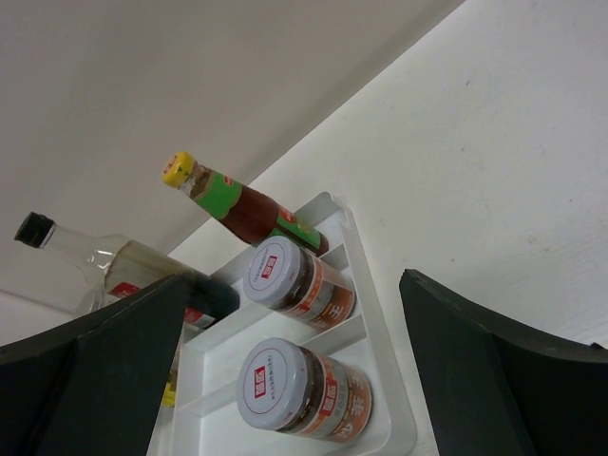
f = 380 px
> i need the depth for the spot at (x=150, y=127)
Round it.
0.57 meters
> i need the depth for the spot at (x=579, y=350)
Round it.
0.07 meters
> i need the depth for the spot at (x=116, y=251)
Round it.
0.40 meters
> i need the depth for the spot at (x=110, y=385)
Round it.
0.09 meters
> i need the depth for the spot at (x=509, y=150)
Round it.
0.33 meters
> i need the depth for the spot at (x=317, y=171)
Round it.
0.52 meters
